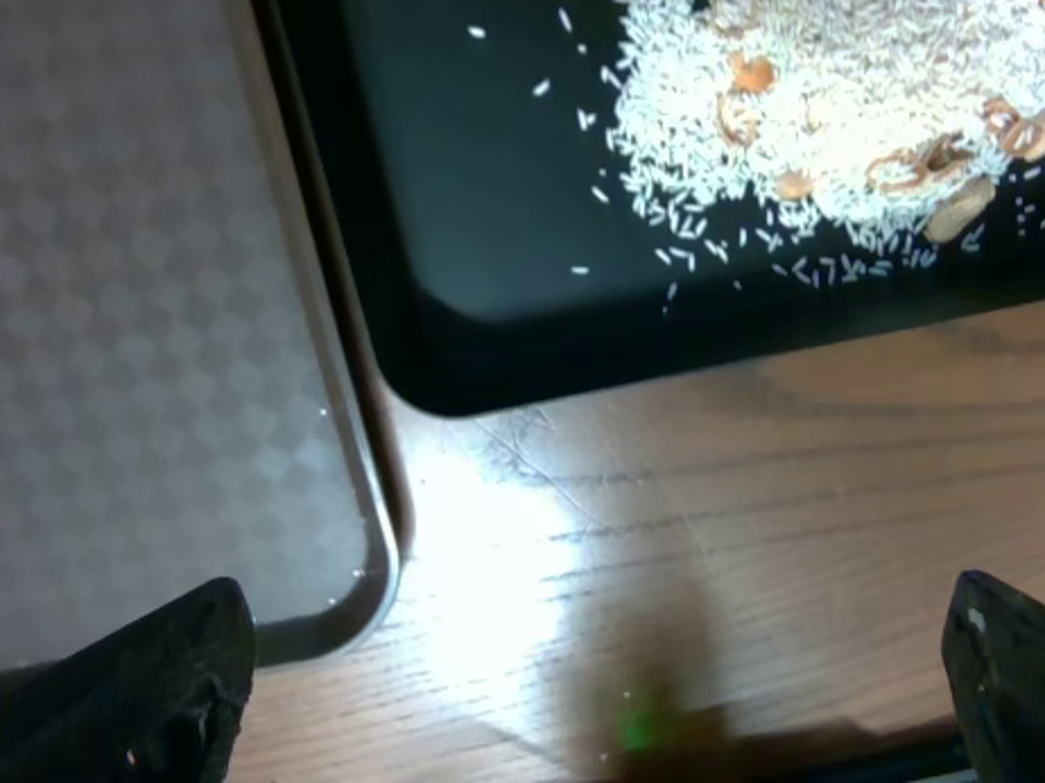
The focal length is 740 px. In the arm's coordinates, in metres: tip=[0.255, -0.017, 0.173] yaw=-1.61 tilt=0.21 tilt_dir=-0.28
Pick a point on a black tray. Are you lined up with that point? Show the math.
Black tray: at (451, 164)
Spot straight below the gripper: (561, 361)
Offset right in the picture: about -0.038 m
Offset up in the picture: about 0.069 m
Picture right, in the arm's axes = (cos(yaw), sin(yaw)) = (cos(-1.61), sin(-1.61)) = (-0.039, -0.999)
Picture up, in the arm's axes = (-sin(yaw), cos(yaw)) = (0.999, -0.039)
Move = offset right * picture right + offset up * picture up = -0.038 * (-0.039, -0.999) + 0.069 * (0.999, -0.039) = (0.070, 0.035) m
Goal = tip + move = (0.255, -0.017) + (0.070, 0.035) = (0.325, 0.018) m
Length of the move = sqrt(0.070^2 + 0.035^2) = 0.078 m
Lined up (within 0.02 m)? 0.078 >= 0.02, so no
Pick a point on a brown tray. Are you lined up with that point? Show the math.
Brown tray: at (121, 453)
Spot straight below the gripper: (561, 361)
Offset right in the picture: about -0.168 m
Offset up in the picture: about -0.037 m
Picture right, in the arm's axes = (cos(yaw), sin(yaw)) = (cos(-1.61), sin(-1.61)) = (-0.039, -0.999)
Picture up, in the arm's axes = (-sin(yaw), cos(yaw)) = (0.999, -0.039)
Move = offset right * picture right + offset up * picture up = -0.168 * (-0.039, -0.999) + (-0.037) * (0.999, -0.039) = (-0.030, 0.169) m
Goal = tip + move = (0.255, -0.017) + (-0.030, 0.169) = (0.225, 0.152) m
Length of the move = sqrt((-0.030)^2 + 0.169^2) = 0.172 m
Lined up (within 0.02 m)? 0.172 >= 0.02, so no
